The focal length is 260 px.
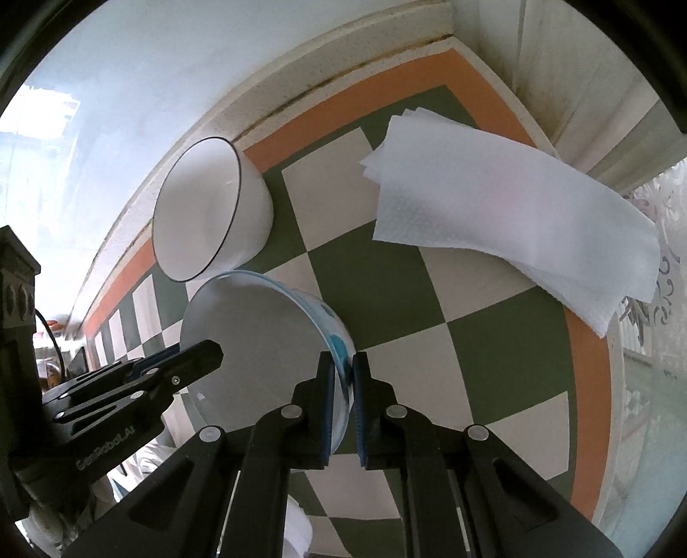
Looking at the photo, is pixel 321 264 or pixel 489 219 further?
pixel 321 264

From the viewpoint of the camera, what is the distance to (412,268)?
0.172 m

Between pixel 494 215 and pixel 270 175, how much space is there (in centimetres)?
18.1

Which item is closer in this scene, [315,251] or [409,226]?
[409,226]

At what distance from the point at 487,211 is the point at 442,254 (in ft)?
0.138

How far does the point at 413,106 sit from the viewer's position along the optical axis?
0.549 feet

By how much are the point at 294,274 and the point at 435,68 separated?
0.711 ft

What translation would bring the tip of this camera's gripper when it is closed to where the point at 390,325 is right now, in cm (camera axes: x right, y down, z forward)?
(2.8, -1.2, 4.7)

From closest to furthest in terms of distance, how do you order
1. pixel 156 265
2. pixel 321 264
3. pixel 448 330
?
pixel 448 330 < pixel 321 264 < pixel 156 265

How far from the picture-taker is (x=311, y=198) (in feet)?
0.647

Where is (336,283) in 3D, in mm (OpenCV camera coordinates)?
(-9, -4, 190)

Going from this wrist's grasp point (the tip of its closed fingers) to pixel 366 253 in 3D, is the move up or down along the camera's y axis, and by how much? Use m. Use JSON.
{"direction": "up", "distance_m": 0.062}

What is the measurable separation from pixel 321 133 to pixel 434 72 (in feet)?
0.376

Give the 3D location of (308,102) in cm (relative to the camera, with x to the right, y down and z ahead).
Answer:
(-3.7, -17.3, 19.9)

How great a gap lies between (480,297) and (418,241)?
5.7 centimetres

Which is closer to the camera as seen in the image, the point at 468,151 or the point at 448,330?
the point at 468,151

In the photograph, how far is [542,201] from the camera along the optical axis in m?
0.120

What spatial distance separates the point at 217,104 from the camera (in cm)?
18.2

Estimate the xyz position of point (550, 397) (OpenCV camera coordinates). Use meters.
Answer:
(0.144, 0.077, 0.136)

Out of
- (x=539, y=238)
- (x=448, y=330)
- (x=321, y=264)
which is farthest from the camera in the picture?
(x=321, y=264)

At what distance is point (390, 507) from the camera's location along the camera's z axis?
17.4 centimetres

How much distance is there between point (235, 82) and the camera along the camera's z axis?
0.168 m

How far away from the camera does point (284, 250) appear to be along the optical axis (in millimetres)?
205

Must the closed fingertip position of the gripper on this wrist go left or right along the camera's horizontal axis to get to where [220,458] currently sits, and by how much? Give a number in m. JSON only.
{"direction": "left", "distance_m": 0.035}

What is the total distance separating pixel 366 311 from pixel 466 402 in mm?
97

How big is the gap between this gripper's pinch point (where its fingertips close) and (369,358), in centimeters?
5.5

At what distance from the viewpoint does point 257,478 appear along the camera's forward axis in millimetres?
45
